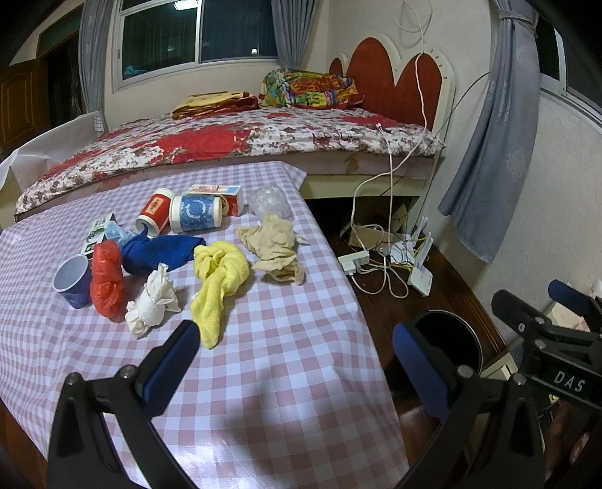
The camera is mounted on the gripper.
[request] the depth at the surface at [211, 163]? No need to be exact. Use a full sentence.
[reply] In this image, the depth of the surface at [211, 163] is roughly 63 cm.
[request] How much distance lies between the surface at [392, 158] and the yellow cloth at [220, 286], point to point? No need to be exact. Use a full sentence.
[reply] The 3D distance between the surface at [392, 158] and the yellow cloth at [220, 286] comes to 79 cm.
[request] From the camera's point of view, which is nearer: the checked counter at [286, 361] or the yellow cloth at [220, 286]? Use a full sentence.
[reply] The checked counter at [286, 361] and the yellow cloth at [220, 286] differ in depth, and the closer of them is the checked counter.
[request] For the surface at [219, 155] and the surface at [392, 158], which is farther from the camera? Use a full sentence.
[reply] Checking the surface at [219, 155] against the surface at [392, 158], the farther from the camera turns out to be the surface at [392, 158].
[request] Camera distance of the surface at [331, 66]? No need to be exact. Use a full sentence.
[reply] Seen from the camera, the surface at [331, 66] lies at a depth of 148 cm.
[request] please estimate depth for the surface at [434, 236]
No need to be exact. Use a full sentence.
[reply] The distance from the camera to the surface at [434, 236] is 98 cm.
